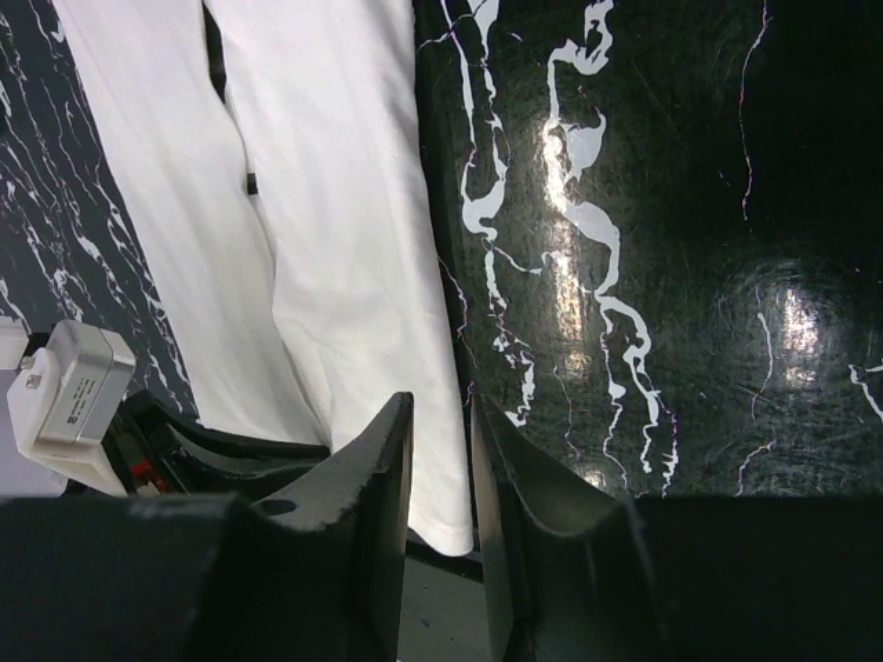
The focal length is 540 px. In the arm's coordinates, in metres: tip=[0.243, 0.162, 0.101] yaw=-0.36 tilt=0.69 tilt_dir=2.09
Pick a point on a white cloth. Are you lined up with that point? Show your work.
White cloth: pixel (320, 72)
Where the gripper would land, going straight down: (564, 301)
Gap right in the picture ≈ -0.110 m
Gap up in the picture ≈ 0.085 m
Picture right, in the arm's axes = (cos(yaw), sin(yaw)) = (cos(-0.36), sin(-0.36)) = (0.936, -0.352)
Picture up, in the arm's axes = (-sin(yaw), cos(yaw)) = (0.352, 0.936)
Move = gap right × picture right + gap up × picture up = -0.110 × (0.936, -0.352) + 0.085 × (0.352, 0.936) = (-0.073, 0.118) m
New position = tip + move = (0.243, 0.162) + (-0.073, 0.118) = (0.170, 0.280) m
Length of the move = √((-0.073)² + 0.118²) = 0.139 m
Lined up (within 0.02 m)? 0.139 ≥ 0.02, so no
